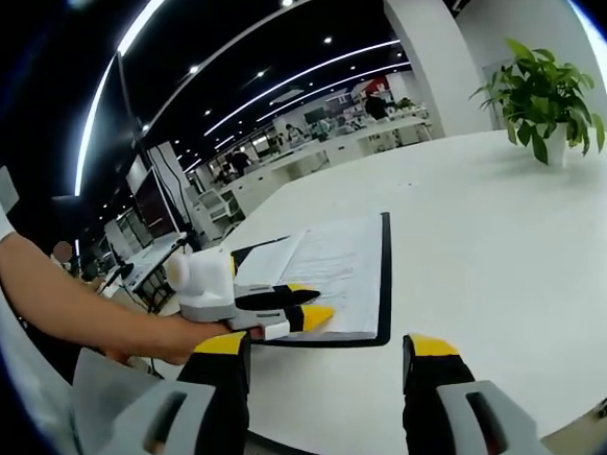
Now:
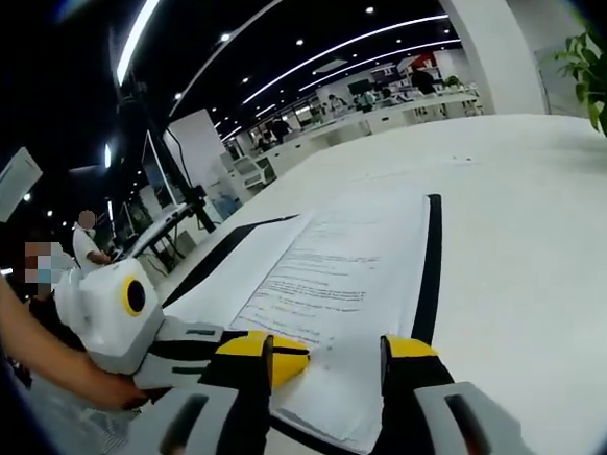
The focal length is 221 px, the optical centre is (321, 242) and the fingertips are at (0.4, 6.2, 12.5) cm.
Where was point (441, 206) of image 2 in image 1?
[390, 221]
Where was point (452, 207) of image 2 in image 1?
[400, 225]
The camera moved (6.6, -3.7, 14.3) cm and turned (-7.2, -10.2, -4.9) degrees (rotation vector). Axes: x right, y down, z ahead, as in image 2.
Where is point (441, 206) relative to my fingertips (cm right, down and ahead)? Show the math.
In image 1: (390, 221)
Lens distortion: too large to triangulate
Estimated depth ≈ 25.6 cm
Right of the camera ≈ 15.7 cm
Down from the camera ≈ -4.8 cm
From the fingertips = (right, down, depth) − fingertips = (15.7, -4.8, 25.6) − (0.4, 6.2, 12.5) = (15.3, -11.0, 13.1) cm
If I closed now, would that point be between the fingertips? no
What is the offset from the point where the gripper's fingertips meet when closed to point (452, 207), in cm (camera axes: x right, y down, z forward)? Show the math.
In image 1: (400, 225)
Lens distortion: too large to triangulate
Estimated depth ≈ 24.4 cm
Right of the camera ≈ 16.6 cm
Down from the camera ≈ -4.6 cm
From the fingertips = (right, down, depth) − fingertips = (16.6, -4.6, 24.4) − (0.4, 6.2, 12.5) = (16.2, -10.8, 11.9) cm
If I closed now, would that point be between the fingertips? no
